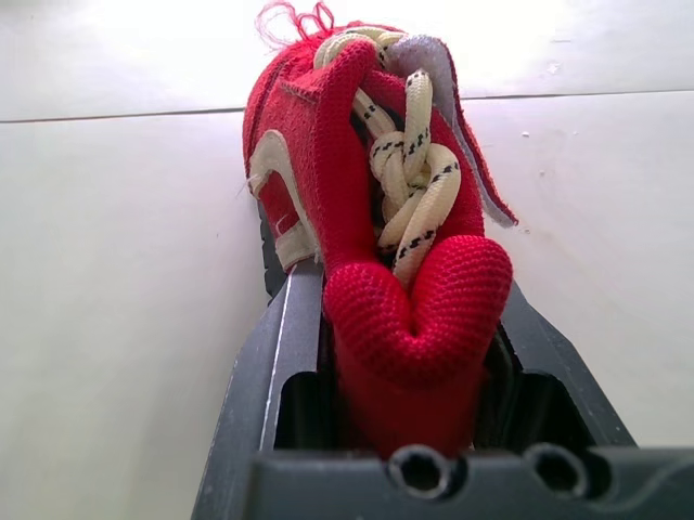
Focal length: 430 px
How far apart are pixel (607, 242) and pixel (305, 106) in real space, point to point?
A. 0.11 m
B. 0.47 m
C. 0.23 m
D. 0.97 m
A. 0.11 m
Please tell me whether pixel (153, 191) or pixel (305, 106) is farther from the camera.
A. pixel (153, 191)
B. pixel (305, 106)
A. pixel (153, 191)
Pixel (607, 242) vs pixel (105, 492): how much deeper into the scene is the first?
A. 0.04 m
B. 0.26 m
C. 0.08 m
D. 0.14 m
A. 0.04 m
